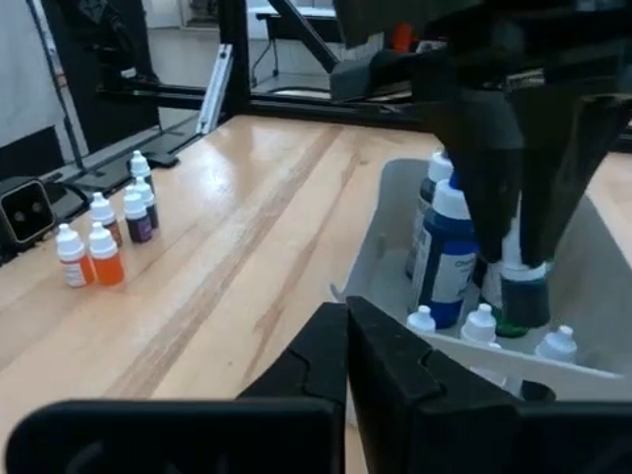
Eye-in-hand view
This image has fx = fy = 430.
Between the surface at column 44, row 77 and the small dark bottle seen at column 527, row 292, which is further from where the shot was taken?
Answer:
The surface at column 44, row 77.
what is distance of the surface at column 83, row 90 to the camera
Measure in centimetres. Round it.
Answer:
248 cm.
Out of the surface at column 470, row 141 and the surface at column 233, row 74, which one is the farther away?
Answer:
The surface at column 233, row 74.
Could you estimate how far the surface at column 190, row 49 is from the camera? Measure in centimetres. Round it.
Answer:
404 cm.
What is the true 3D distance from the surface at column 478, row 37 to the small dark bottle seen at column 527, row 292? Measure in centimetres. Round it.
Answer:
10 cm.
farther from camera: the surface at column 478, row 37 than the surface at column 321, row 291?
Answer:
No.
